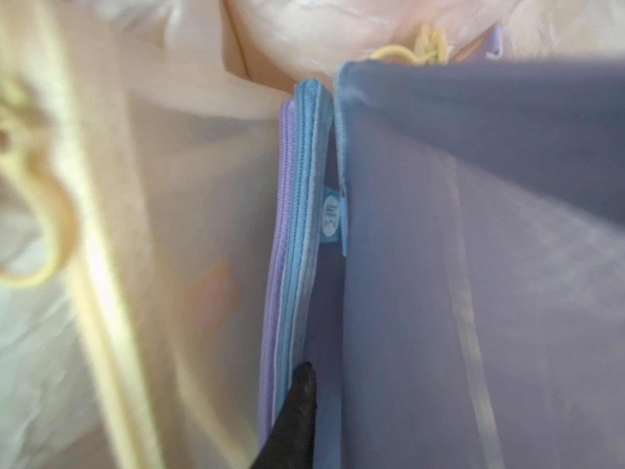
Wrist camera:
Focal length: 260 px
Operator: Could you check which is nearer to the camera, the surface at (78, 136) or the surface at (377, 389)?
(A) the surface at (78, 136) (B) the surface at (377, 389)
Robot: (A)
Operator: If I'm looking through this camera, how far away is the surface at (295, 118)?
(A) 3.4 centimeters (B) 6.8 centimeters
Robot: (B)
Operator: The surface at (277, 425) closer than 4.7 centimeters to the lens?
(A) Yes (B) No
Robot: (B)
